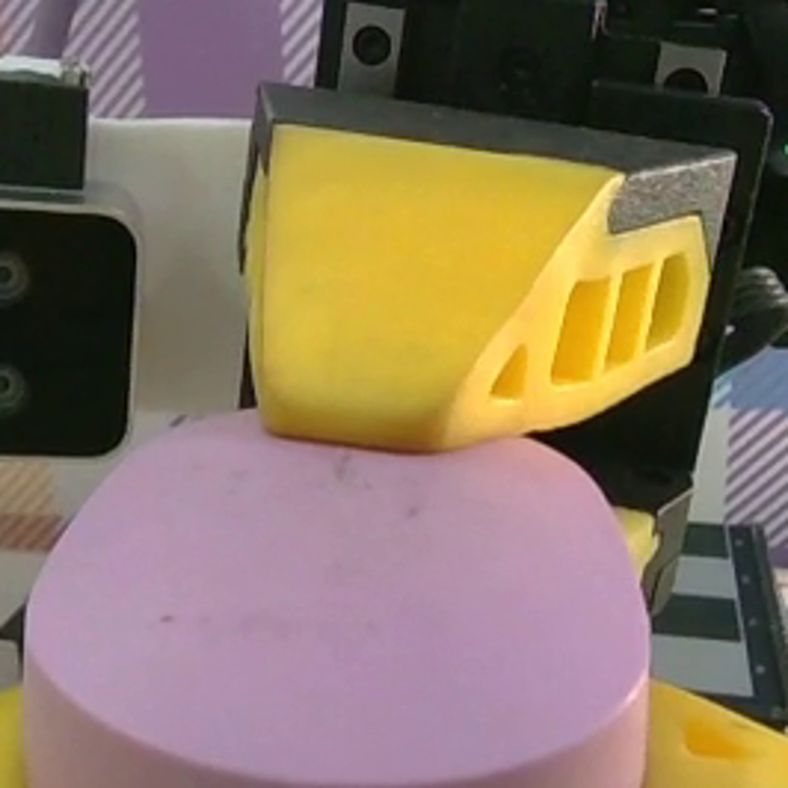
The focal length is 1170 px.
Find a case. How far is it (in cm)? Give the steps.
Position in the image: (333, 676)
Endpoints: (25, 721), (647, 721)
Apparent size = 647 - 25 = 622 px
Real size ≈ 3.6 cm
Depth = focal length · real size / apparent size = 1170 · 3.6 / 622 = 6.8 cm
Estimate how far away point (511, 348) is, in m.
0.094
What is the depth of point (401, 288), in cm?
9.6
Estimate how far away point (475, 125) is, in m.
0.120
